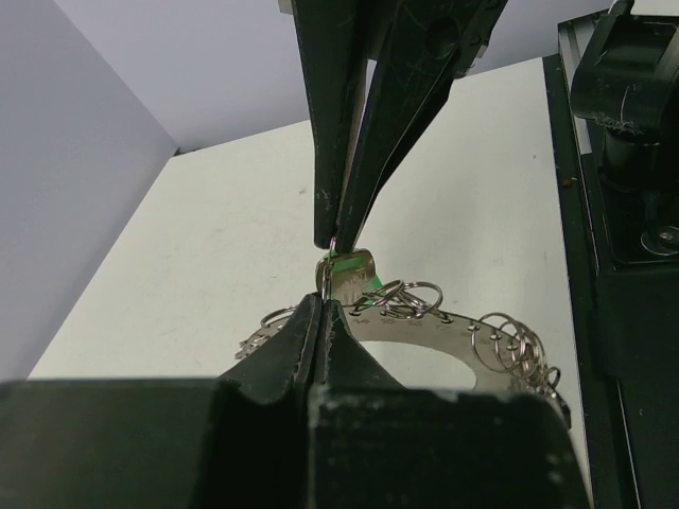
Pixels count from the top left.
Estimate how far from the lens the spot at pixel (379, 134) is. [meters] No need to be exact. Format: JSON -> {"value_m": 0.12}
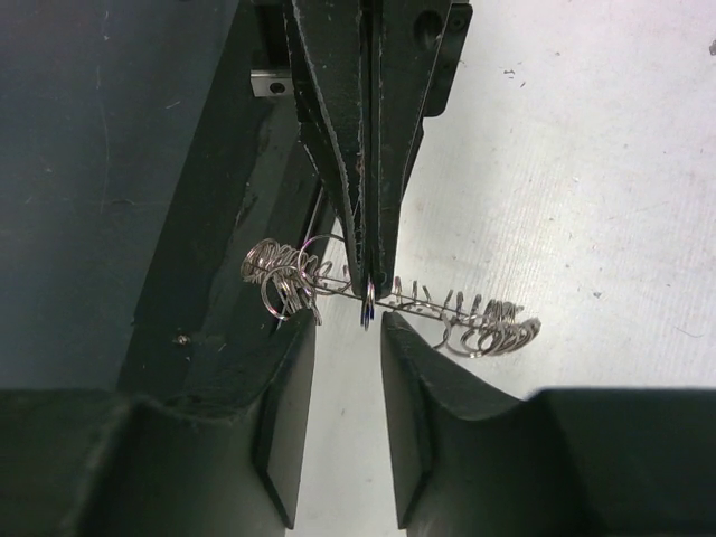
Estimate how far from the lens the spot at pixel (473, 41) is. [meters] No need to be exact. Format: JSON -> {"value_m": 0.39}
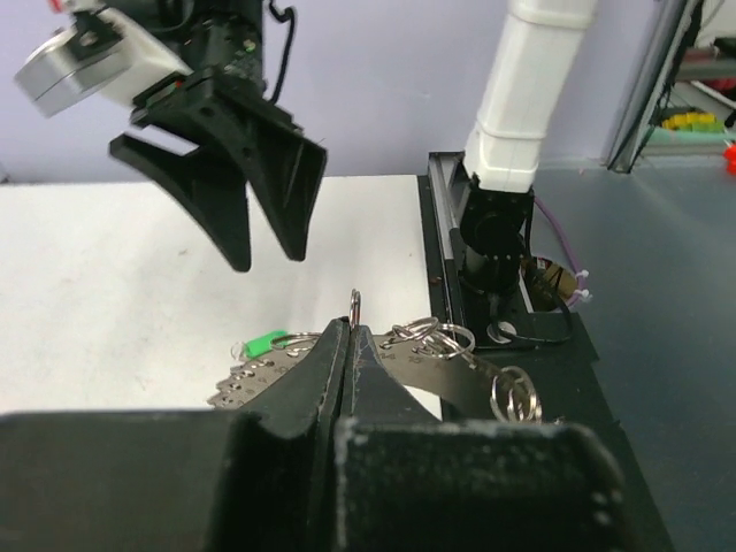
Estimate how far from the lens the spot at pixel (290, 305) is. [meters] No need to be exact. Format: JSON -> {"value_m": 0.52}
